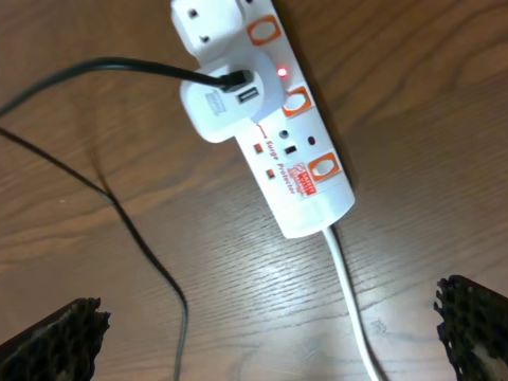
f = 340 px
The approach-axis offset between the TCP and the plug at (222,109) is 16 centimeters.
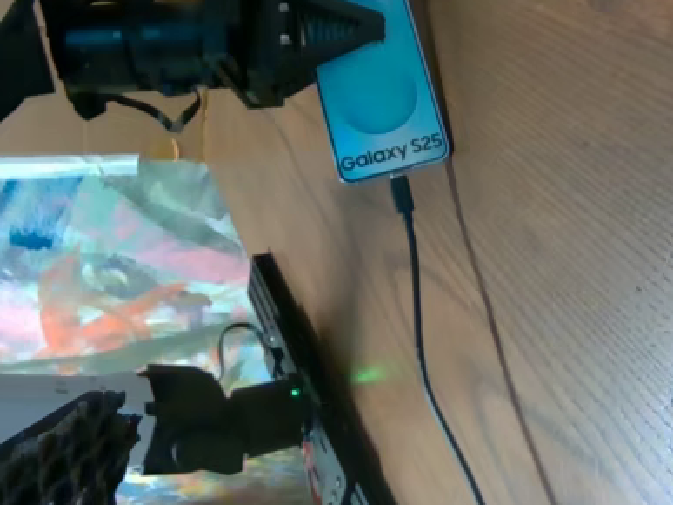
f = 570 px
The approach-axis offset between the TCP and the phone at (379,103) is 27 centimeters.
